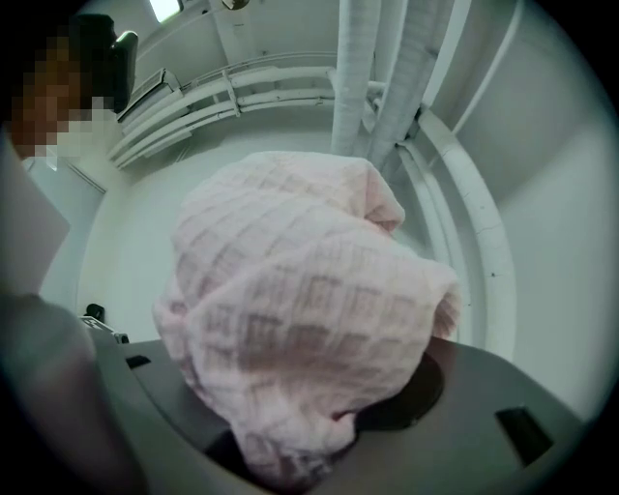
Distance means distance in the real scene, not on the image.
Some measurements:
- Based on this photo, what's the distance between the spot at (427, 160) and the spot at (361, 145)?
- Estimated: 55.7 centimetres.
- How much distance separates the camera from the spot at (361, 145)?
- The depth is 98.7 centimetres.
- Along the viewing direction, how far away is the spot at (427, 160)?
- That's 61.3 centimetres.
- So how far away from us is the spot at (236, 129) in this picture?
- The depth is 116.9 centimetres.
- If I'm looking through this camera, how far away is the spot at (338, 152)?
- 64.9 centimetres from the camera.
- Quick one: depth of the spot at (293, 120)?
- 117.2 centimetres.
- Distance of the spot at (372, 153) from the lens?
- Somewhere near 64.7 centimetres.
- Looking at this photo, what's the depth of the spot at (343, 155)?
- About 65.7 centimetres.
